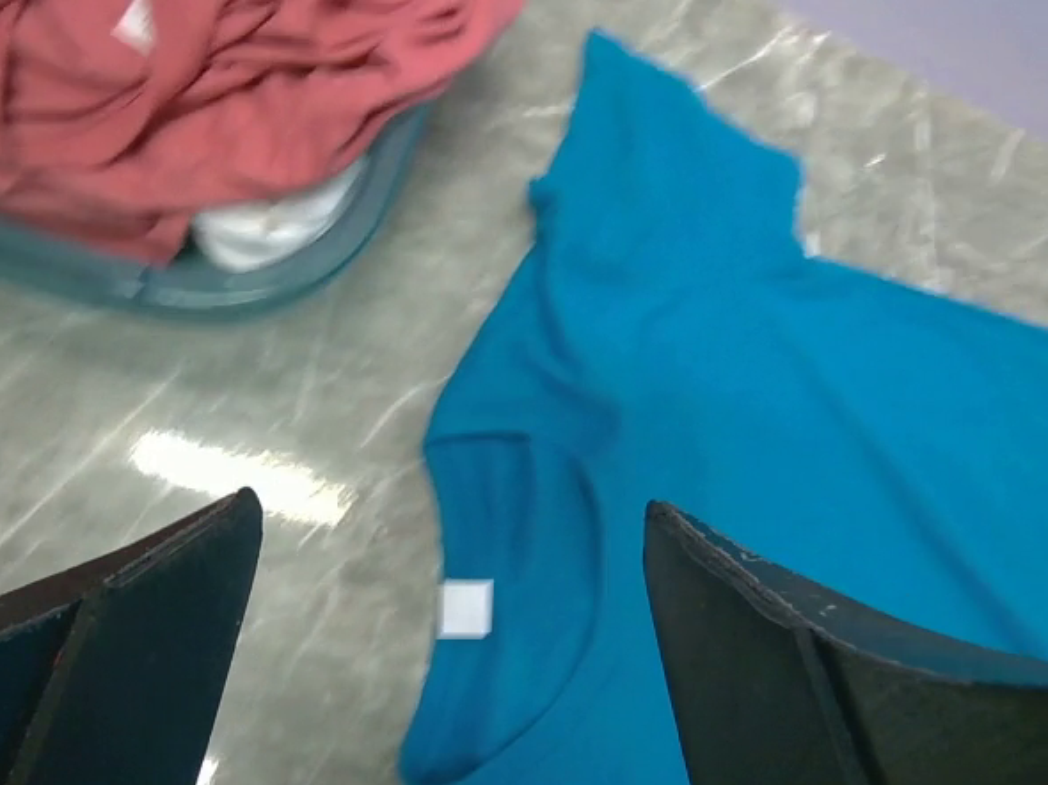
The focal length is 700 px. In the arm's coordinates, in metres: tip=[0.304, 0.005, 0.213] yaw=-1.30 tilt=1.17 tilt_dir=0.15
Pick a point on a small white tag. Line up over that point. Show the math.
Small white tag: at (466, 599)
Going straight down, the gripper lands at: (353, 572)
Offset right in the picture ~ 0.054 m
Offset up in the picture ~ -0.012 m
Picture right, in the arm's axes = (cos(yaw), sin(yaw)) = (cos(-1.30), sin(-1.30)) = (0.267, -0.964)
Picture up, in the arm's axes = (-sin(yaw), cos(yaw)) = (0.964, 0.267)
Move = offset right * picture right + offset up * picture up = 0.054 * (0.267, -0.964) + (-0.012) * (0.964, 0.267) = (0.003, -0.055) m
Goal = tip + move = (0.304, 0.005) + (0.003, -0.055) = (0.307, -0.050) m
Length of the move = sqrt(0.003**2 + (-0.055)**2) = 0.055 m
Lined up already (within 0.02 m)? 0.055 >= 0.02, so no
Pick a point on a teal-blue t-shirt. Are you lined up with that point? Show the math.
Teal-blue t-shirt: at (844, 418)
Going straight down, the gripper lands at: (353, 572)
Offset right in the picture ~ 0.293 m
Offset up in the picture ~ 0.100 m
Picture right, in the arm's axes = (cos(yaw), sin(yaw)) = (cos(-1.30), sin(-1.30)) = (0.267, -0.964)
Picture up, in the arm's axes = (-sin(yaw), cos(yaw)) = (0.964, 0.267)
Move = offset right * picture right + offset up * picture up = 0.293 * (0.267, -0.964) + 0.100 * (0.964, 0.267) = (0.175, -0.256) m
Goal = tip + move = (0.304, 0.005) + (0.175, -0.256) = (0.479, -0.251) m
Length of the move = sqrt(0.175**2 + (-0.256)**2) = 0.310 m
Lined up (within 0.02 m)? 0.310 >= 0.02, so no
